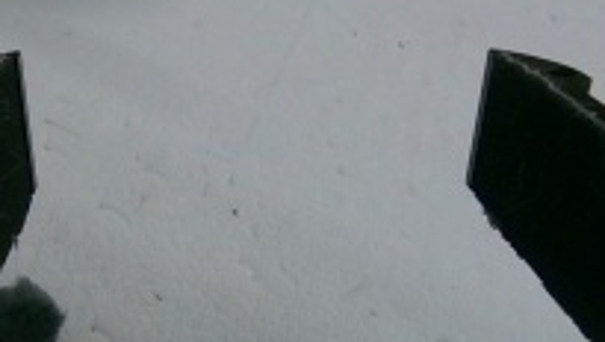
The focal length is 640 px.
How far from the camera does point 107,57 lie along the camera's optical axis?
0.228 m

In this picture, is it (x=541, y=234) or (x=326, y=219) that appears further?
(x=326, y=219)

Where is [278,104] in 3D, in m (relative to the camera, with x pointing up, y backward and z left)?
(0.024, -0.232, 0.009)

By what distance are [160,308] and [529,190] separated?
0.110 meters

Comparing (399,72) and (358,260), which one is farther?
(399,72)

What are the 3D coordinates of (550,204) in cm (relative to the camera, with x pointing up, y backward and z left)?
(-0.5, -10.0, -3.5)

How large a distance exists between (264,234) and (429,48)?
0.116m

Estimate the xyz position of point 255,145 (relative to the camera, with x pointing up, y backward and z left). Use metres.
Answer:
(0.009, -0.219, 0.017)

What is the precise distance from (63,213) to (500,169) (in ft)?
0.423

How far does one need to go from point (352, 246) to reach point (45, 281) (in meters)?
0.092

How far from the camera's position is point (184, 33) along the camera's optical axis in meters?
0.244

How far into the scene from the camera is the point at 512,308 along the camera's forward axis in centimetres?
20.4

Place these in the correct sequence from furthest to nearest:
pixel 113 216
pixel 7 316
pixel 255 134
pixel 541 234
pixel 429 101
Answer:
pixel 429 101 > pixel 255 134 > pixel 113 216 > pixel 7 316 > pixel 541 234

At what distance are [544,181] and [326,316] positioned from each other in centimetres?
10.0

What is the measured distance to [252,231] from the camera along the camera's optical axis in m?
0.199

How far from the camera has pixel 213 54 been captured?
0.788 feet

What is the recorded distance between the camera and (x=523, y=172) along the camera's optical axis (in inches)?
4.17

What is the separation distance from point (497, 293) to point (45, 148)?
0.482 ft

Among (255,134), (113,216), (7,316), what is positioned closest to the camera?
(7,316)

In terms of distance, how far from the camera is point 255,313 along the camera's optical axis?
0.184 meters

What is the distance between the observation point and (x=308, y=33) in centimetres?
25.9

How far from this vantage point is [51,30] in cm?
23.0

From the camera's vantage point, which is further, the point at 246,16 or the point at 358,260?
the point at 246,16
